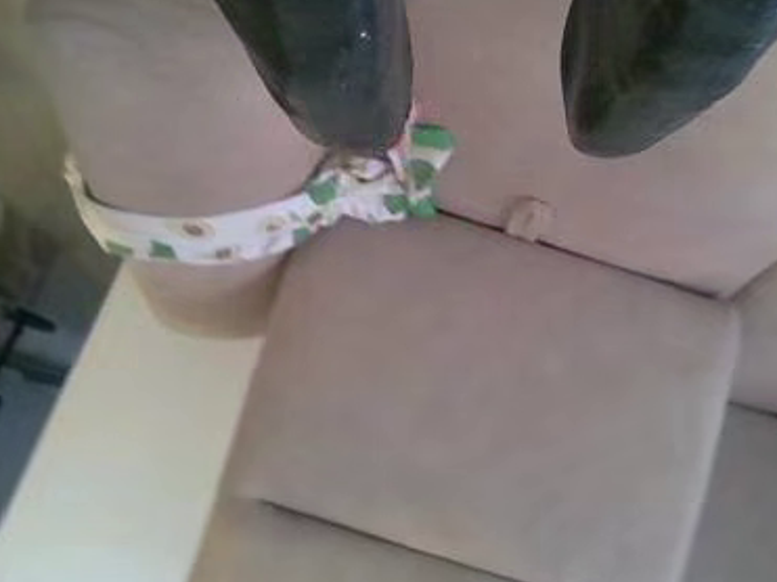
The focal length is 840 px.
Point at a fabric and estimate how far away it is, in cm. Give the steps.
Position in the image: (478, 398)
Endpoints: (268, 334), (709, 468)
Size in pixels = √((709 − 268)² + (468 − 334)²) = 461 px
Actual size ≈ 56.7 cm
Depth = focal length × actual size ÷ size in pixels = 840 × 56.7 ÷ 461 = 103.3 cm
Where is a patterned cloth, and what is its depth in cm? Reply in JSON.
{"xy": [371, 189], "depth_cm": 99.0}
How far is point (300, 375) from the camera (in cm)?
102.2
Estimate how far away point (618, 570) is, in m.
1.009
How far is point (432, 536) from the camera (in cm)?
100.5
